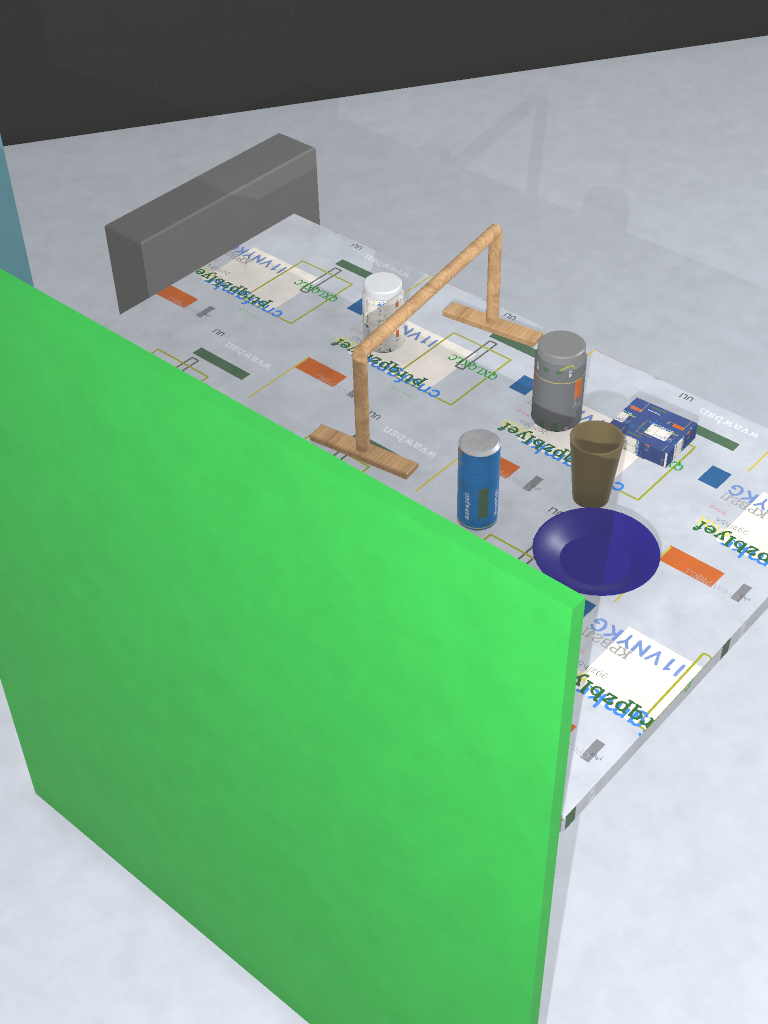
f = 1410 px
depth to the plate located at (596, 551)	1.79 m.
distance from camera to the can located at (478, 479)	1.76 m.
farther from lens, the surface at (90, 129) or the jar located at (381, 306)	The surface at (90, 129).
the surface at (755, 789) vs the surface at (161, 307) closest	The surface at (161, 307).
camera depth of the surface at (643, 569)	1.75 m.
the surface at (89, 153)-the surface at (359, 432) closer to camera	The surface at (359, 432).
